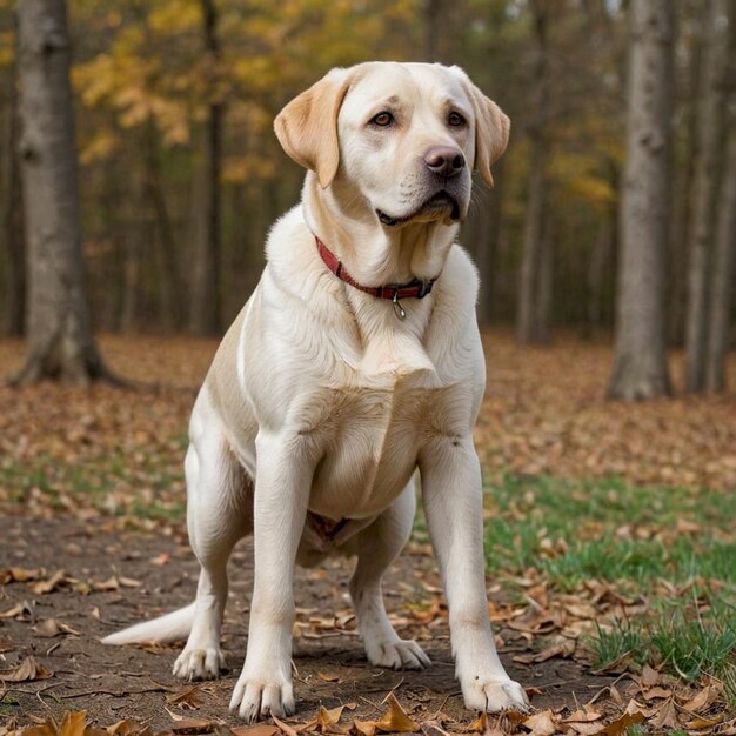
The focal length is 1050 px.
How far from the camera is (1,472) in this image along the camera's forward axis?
7688 millimetres

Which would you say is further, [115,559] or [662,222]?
[662,222]

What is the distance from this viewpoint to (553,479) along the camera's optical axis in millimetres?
8219

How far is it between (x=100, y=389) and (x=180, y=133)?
7382 millimetres

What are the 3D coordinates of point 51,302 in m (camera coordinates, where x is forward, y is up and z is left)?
(11.34, 0.70, 3.42)

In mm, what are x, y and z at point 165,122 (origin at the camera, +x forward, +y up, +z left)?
(17828, 4159, 3441)

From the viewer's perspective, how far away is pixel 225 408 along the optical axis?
12.4 feet

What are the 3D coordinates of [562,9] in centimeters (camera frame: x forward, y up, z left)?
(2238, 762, -414)

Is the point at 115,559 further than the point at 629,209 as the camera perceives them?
No

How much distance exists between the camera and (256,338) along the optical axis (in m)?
3.43

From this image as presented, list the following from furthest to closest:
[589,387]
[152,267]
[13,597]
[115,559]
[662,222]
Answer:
[152,267]
[589,387]
[662,222]
[115,559]
[13,597]

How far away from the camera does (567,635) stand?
14.0 ft

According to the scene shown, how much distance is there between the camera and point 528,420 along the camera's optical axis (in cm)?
1122

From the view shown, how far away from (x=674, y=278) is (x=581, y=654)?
25.1m

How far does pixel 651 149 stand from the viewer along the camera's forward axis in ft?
41.5

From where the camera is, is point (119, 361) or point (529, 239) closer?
point (119, 361)

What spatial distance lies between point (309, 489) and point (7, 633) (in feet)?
4.79

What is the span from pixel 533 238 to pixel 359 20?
5798mm

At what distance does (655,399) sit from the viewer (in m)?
12.7

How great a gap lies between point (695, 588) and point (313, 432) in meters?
2.25

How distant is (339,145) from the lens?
3.32 meters

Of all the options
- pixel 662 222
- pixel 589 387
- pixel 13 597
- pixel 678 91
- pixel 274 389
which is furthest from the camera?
pixel 678 91

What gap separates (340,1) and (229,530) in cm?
1604
